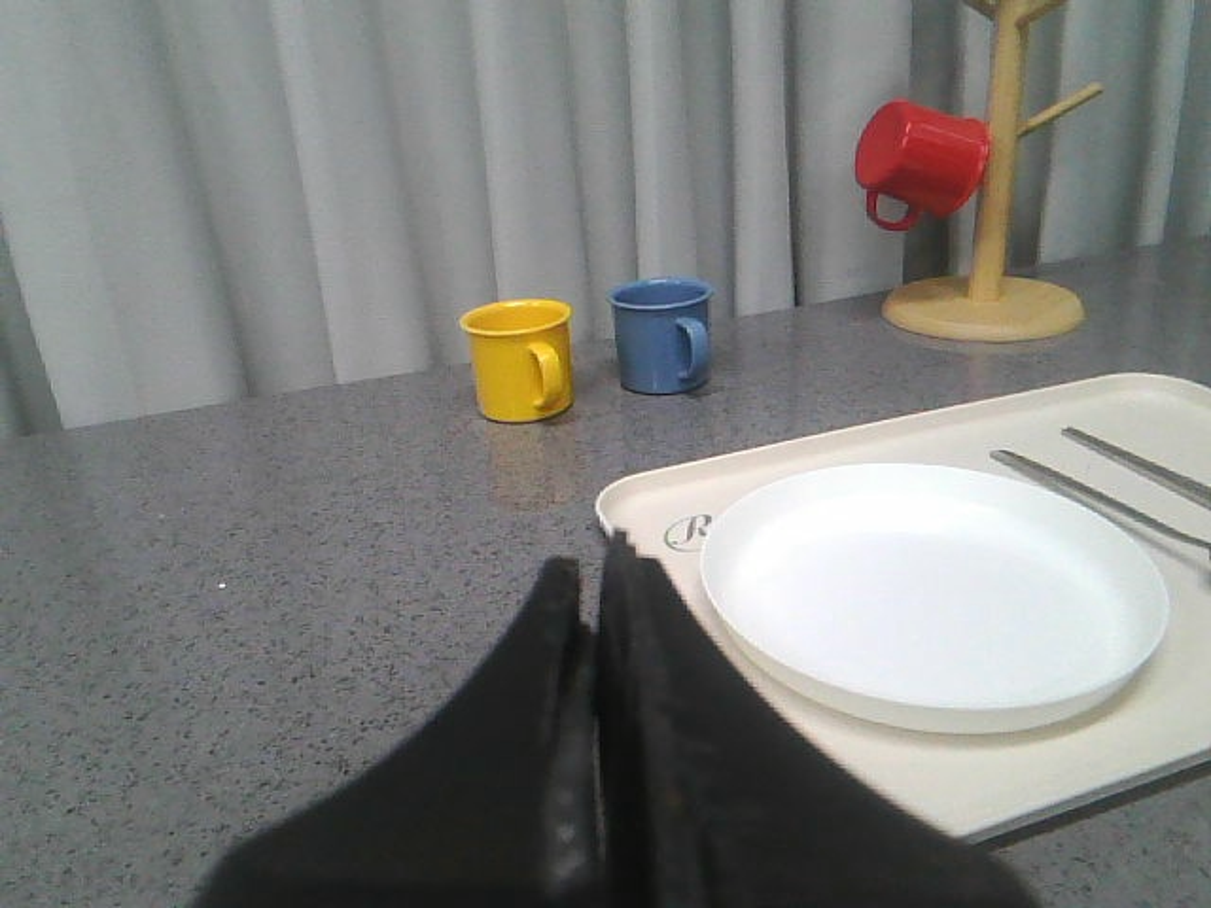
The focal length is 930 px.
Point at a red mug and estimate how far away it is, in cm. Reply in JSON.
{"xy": [922, 156], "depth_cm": 66.9}
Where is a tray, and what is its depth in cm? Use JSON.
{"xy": [981, 785], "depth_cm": 30.8}
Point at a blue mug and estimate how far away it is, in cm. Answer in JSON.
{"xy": [663, 326], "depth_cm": 63.9}
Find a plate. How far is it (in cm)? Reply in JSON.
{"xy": [918, 596], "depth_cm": 40.3}
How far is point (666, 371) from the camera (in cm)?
65.4
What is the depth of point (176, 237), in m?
0.672
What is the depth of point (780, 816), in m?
0.065
